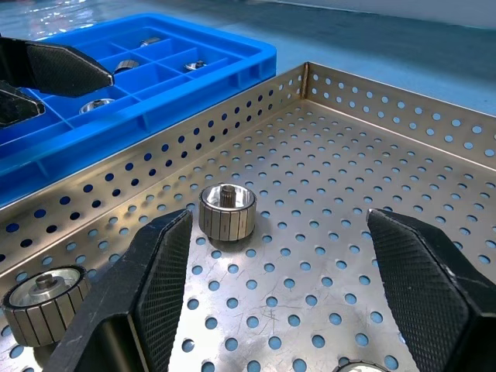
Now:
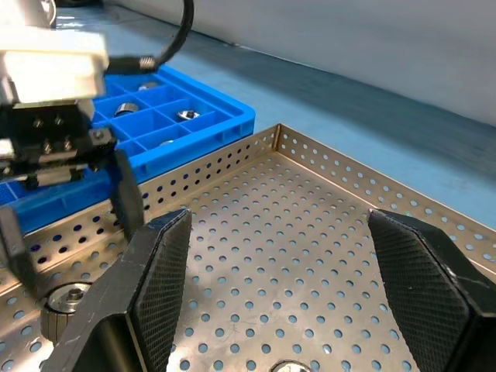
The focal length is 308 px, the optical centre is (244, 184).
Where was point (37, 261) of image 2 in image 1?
[20, 244]
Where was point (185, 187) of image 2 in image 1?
[198, 146]
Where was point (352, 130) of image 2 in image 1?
[395, 67]
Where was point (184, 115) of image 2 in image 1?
[193, 67]
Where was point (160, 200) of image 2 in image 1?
[168, 162]
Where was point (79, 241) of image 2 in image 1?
[71, 217]
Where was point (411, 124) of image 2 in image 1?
[471, 52]
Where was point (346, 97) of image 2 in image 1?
[382, 34]
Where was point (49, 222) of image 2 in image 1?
[25, 194]
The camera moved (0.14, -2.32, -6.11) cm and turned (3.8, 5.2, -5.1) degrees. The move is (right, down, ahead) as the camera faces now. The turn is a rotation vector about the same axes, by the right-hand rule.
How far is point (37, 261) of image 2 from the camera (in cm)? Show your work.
Same point in image 1: (20, 244)
Lens distortion: small
Corrected for the turn = (20, 244) rotated by (-3.8, -5.2, 5.1) degrees = (-35, 248)
Disparity in x = -35 − 37 = -72 px
Pixels from centre = -35 − 244 = -279 px
Depth = (focal length × move right − pixels from centre × move ahead) ÷ disparity = (308 × 0.14 − (-279) × (-6.11)) ÷ (-72) = (43.12 − 1704.69) ÷ (-72) = -1661.57 ÷ (-72) = 23.1 cm
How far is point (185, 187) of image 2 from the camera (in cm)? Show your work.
Same point in image 1: (198, 146)
Lens distortion: small
Corrected for the turn = (198, 146) rotated by (-3.8, -5.2, 5.1) degrees = (172, 161)
Disparity in y = 161 − 187 = -26 px
Pixels from centre = 161 − 184 = -23 px
Depth = (focal length × move down − pixels from centre × move ahead) ÷ disparity = (308 × (-2.32) − (-23) × (-6.11)) ÷ (-26) = (-714.56 − 140.53) ÷ (-26) = -855.09 ÷ (-26) = 32.9 cm
